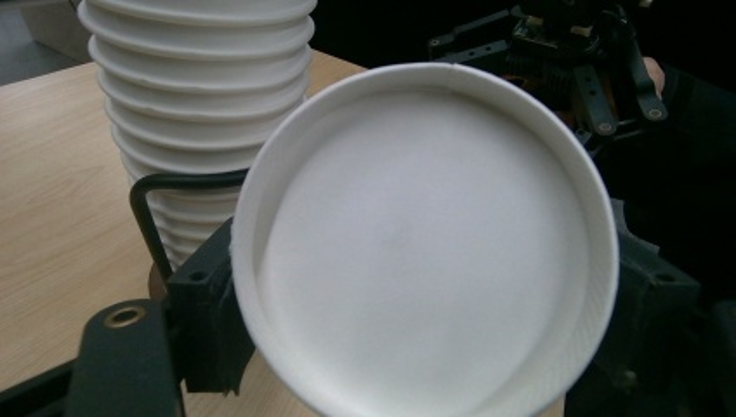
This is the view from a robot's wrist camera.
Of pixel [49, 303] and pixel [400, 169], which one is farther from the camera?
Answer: pixel [49, 303]
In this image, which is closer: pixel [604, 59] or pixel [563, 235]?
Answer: pixel [563, 235]
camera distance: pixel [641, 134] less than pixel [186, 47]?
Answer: no
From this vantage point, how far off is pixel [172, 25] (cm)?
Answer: 13.1
